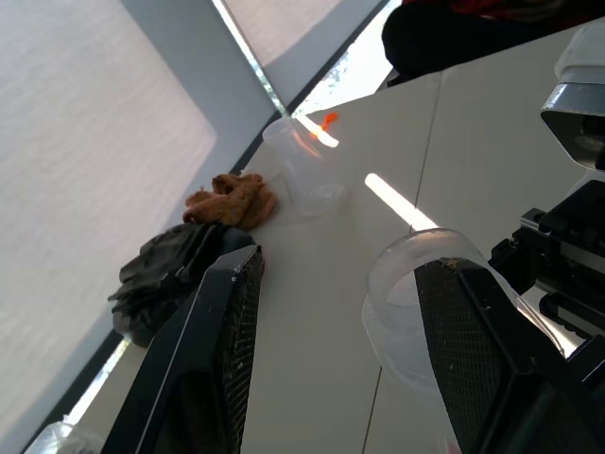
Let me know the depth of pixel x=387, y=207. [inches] Maybe 18.8 in.
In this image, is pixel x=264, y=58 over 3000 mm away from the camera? no
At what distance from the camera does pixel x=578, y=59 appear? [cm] Somewhere near 11.7 cm.
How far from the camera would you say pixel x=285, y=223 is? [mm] 566 mm or so.
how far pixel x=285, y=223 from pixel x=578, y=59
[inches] approx 18.3 in
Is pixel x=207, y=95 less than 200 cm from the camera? yes
